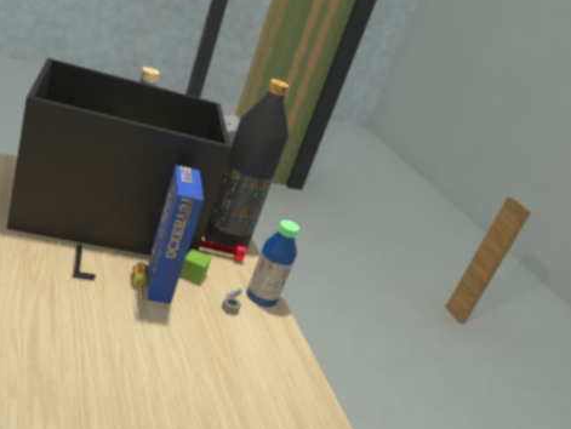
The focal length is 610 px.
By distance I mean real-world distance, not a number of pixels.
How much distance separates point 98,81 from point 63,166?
0.681ft

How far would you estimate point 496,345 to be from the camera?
8.751 ft

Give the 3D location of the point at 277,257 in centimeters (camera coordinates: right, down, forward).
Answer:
(-1.3, 6.7, 95.1)

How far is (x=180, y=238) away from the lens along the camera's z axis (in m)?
0.861

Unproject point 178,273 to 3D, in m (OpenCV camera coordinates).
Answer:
(-0.156, 0.086, 0.890)

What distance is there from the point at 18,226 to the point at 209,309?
32.3cm

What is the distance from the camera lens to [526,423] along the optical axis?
2253 mm

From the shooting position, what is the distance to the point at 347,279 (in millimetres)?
2734

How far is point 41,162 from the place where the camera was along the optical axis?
0.896 meters

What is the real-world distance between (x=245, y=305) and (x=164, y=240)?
19.2 centimetres

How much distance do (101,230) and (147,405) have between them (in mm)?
339

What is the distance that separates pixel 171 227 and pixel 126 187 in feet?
0.455

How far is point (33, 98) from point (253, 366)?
1.593ft

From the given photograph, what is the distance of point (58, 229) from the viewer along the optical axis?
0.955 meters

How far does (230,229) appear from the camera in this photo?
1.077 meters

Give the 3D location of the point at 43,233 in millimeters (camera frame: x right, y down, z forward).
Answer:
(-381, 30, 953)

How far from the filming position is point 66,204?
3.070 feet

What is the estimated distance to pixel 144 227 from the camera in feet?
3.216
